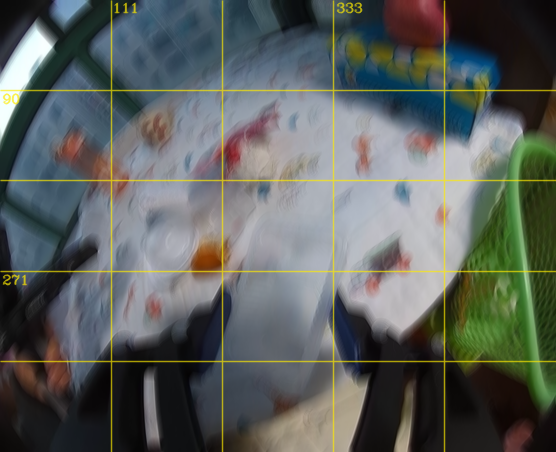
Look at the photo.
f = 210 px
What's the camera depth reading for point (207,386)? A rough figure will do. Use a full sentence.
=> The picture puts point (207,386) at a depth of 0.16 m.
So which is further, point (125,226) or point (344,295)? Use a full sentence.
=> Given point (125,226) and point (344,295), the farther one from the lens is point (125,226).
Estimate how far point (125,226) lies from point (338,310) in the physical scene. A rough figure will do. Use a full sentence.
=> The 3D distance between point (338,310) and point (125,226) comes to 0.42 m.
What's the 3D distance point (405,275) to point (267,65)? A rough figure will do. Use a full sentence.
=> The estimated distance from point (267,65) to point (405,275) is 0.54 m.
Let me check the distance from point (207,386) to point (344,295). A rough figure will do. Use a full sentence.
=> The direct distance between point (207,386) and point (344,295) works out to 0.16 m.
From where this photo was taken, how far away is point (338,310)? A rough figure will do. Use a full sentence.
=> Point (338,310) lies at roughly 0.09 m from the camera.
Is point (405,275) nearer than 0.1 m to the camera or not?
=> nope
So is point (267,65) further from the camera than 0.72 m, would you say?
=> nope
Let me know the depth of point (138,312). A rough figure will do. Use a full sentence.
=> The range from the camera to point (138,312) is 0.24 m.
